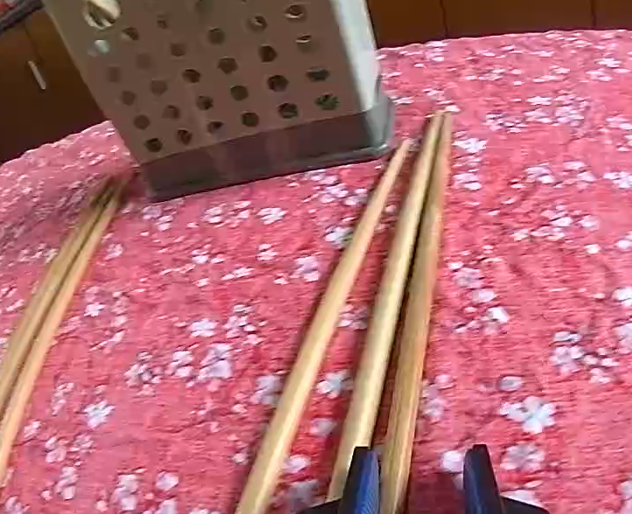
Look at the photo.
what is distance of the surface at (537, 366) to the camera I'd estimate 13.4 centimetres.
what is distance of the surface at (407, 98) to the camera I'd estimate 26.9 centimetres.
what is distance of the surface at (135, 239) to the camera I'd estimate 25.2 centimetres.
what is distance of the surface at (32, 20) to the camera I'd estimate 129.6 centimetres.
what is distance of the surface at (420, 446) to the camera I'd estimate 12.9 centimetres.
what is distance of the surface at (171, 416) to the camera I'd estimate 16.3 centimetres.
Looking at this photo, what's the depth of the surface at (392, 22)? The depth is 123.5 centimetres.
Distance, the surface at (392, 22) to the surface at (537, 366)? About 126.3 centimetres, straight-line.
